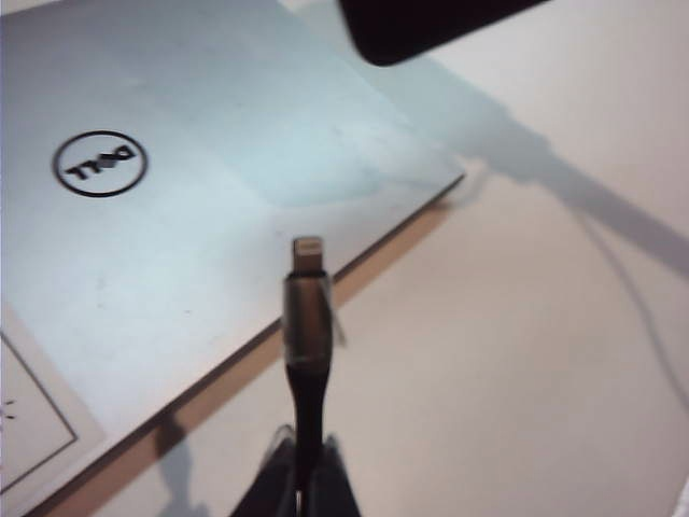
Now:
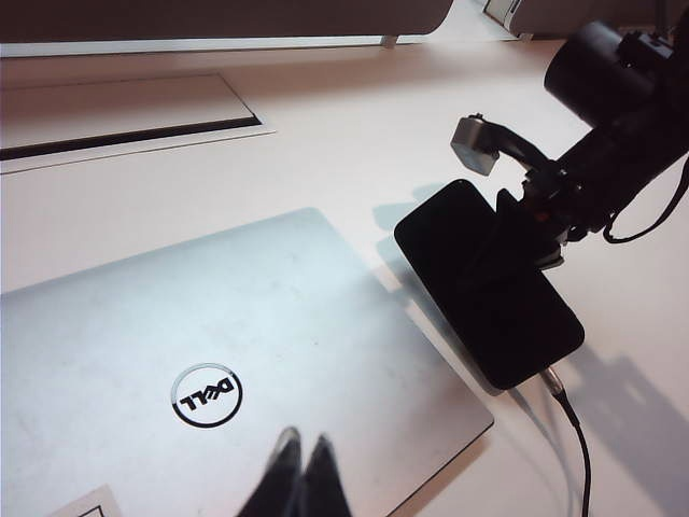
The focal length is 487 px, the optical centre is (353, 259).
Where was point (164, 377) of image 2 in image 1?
[41, 147]
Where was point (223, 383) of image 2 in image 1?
[120, 151]
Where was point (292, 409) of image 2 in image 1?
[212, 173]
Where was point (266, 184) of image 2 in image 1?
out of view
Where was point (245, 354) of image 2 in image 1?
[148, 119]
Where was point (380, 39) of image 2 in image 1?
out of view
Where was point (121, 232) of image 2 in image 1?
out of view
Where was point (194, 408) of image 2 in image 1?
[84, 178]
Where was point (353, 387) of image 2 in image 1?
[290, 148]
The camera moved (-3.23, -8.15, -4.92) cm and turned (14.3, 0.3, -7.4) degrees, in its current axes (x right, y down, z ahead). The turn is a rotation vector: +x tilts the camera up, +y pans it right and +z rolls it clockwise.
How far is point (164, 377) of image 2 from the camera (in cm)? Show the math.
In image 1: (41, 147)
Lens distortion: small
Corrected for the turn = (41, 147) rotated by (-14.3, -0.3, 7.4) degrees = (57, 232)
Shift in y = 232 - 377 = -145 px
Pixels from centre = 232 - 259 = -27 px
Depth = (focal length * move down - pixels from centre * move ahead) / shift = (487 * (-8.15) - (-27) * (-4.92)) / (-145) = (-3969.05 - 132.84) / (-145) = -4101.89 / (-145) = 28.3 cm
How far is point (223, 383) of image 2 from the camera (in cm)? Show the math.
In image 1: (120, 151)
Lens distortion: small
Corrected for the turn = (120, 151) rotated by (-14.3, -0.3, 7.4) degrees = (132, 246)
Shift in y = 246 - 383 = -137 px
Pixels from centre = 246 - 259 = -13 px
Depth = (focal length * move down - pixels from centre * move ahead) / shift = (487 * (-8.15) - (-13) * (-4.92)) / (-137) = (-3969.05 - 63.96) / (-137) = -4033.01 / (-137) = 29.4 cm
